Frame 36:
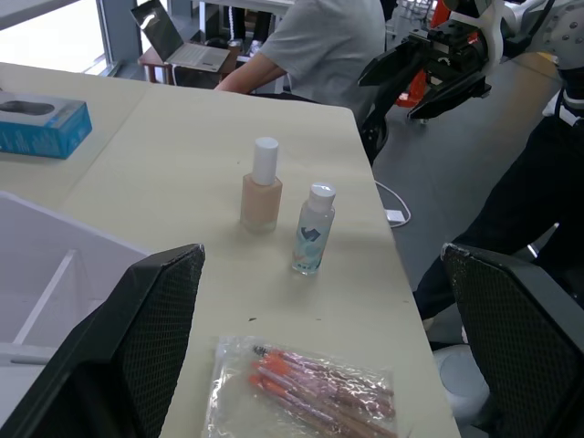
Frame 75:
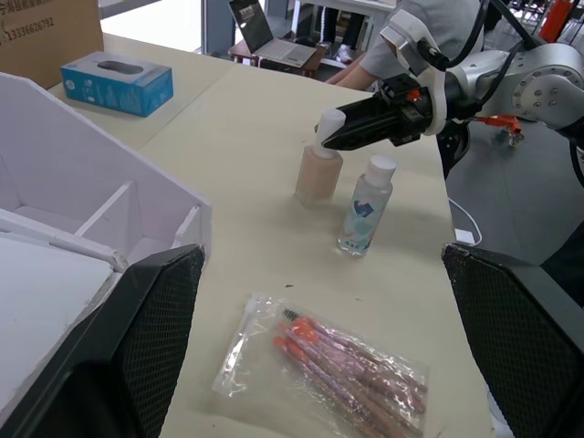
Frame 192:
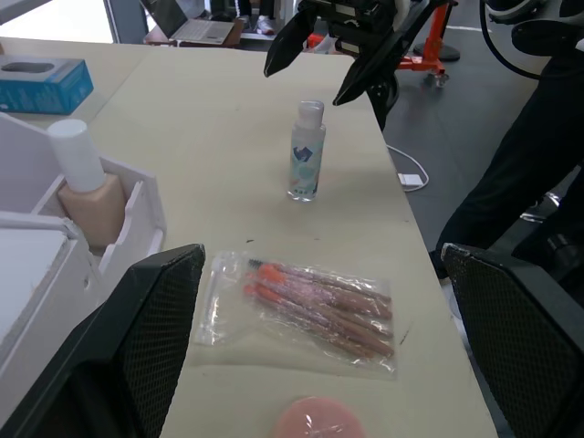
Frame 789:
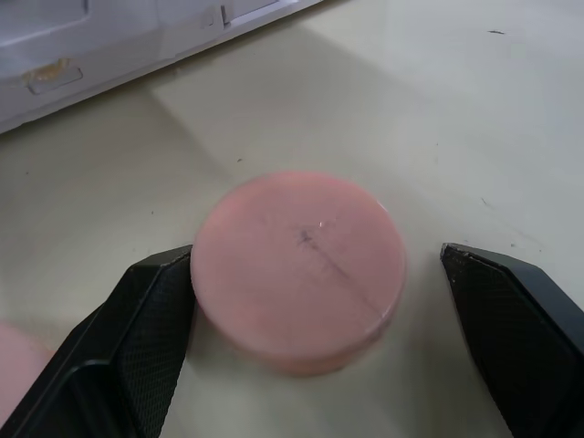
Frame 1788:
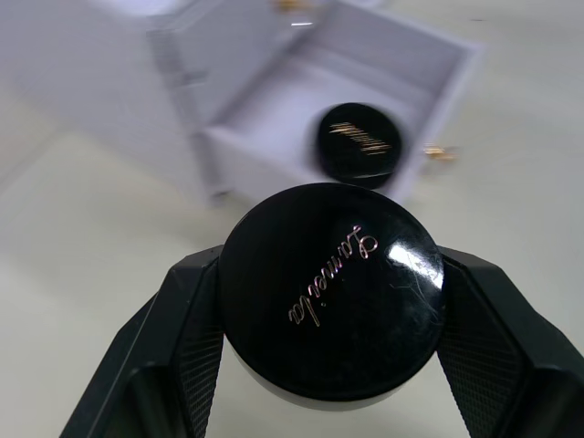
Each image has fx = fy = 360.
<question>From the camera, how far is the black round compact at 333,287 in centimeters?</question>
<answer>The camera is separated from the black round compact at 333,287 by 7.4 centimetres.</answer>
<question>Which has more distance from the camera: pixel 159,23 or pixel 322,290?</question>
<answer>Of the pair pixel 322,290 and pixel 159,23, the one farther out is pixel 159,23.</answer>
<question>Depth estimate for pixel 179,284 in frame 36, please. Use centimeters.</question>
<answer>The camera is separated from pixel 179,284 in frame 36 by 8.1 centimetres.</answer>
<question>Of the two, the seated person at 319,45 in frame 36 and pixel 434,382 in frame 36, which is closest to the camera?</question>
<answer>Of the two, the seated person at 319,45 in frame 36 and pixel 434,382 in frame 36, the one nearest the camera is pixel 434,382 in frame 36.</answer>
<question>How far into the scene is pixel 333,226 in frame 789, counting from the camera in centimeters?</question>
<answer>The depth of pixel 333,226 in frame 789 is 9.1 centimetres.</answer>
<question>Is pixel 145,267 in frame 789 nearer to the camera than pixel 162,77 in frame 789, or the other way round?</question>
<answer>Pixel 162,77 in frame 789 and pixel 145,267 in frame 789 differ in depth, and the closer of them is pixel 145,267 in frame 789.</answer>
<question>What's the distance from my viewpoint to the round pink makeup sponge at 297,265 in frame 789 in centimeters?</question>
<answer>The depth of the round pink makeup sponge at 297,265 in frame 789 is 8.6 centimetres.</answer>
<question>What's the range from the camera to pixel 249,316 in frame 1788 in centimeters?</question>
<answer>The estimated depth of pixel 249,316 in frame 1788 from the camera is 7.2 centimetres.</answer>
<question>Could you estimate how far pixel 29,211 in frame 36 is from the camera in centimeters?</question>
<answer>The estimated depth of pixel 29,211 in frame 36 from the camera is 23.3 centimetres.</answer>
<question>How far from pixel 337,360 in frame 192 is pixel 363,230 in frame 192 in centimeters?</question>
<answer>Pixel 337,360 in frame 192 lies at a distance from pixel 363,230 in frame 192 of about 13.4 centimetres.</answer>
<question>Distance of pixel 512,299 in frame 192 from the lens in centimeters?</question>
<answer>The depth of pixel 512,299 in frame 192 is 7.2 centimetres.</answer>
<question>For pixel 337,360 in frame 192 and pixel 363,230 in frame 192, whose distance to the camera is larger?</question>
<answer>Comparing pixel 337,360 in frame 192 with pixel 363,230 in frame 192, the object at greater depth is pixel 363,230 in frame 192.</answer>
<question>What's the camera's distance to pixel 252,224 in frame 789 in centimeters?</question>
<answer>The camera sees pixel 252,224 in frame 789 at a depth of 9.2 centimetres.</answer>
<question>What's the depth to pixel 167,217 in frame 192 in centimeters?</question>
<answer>Pixel 167,217 in frame 192 lies at roughly 34.9 centimetres from the camera.</answer>
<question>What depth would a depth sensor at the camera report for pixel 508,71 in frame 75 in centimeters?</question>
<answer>The photo places pixel 508,71 in frame 75 at a depth of 34.0 centimetres.</answer>
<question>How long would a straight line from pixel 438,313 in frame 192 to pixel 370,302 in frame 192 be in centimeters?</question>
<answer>The estimated distance from pixel 370,302 in frame 192 to pixel 438,313 in frame 192 is 5.3 centimetres.</answer>
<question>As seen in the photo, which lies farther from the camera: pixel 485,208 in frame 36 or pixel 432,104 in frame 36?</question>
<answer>As for pixel 485,208 in frame 36 and pixel 432,104 in frame 36, the farther away is pixel 485,208 in frame 36.</answer>
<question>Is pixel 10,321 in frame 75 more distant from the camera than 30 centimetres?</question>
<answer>No</answer>
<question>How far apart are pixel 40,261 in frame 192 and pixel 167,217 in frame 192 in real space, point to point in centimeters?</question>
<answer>Pixel 40,261 in frame 192 and pixel 167,217 in frame 192 are 19.8 centimetres apart.</answer>
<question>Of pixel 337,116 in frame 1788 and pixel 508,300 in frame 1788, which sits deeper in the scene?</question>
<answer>Ranking pixel 337,116 in frame 1788 and pixel 508,300 in frame 1788 by depth, the farther comes out as pixel 337,116 in frame 1788.</answer>
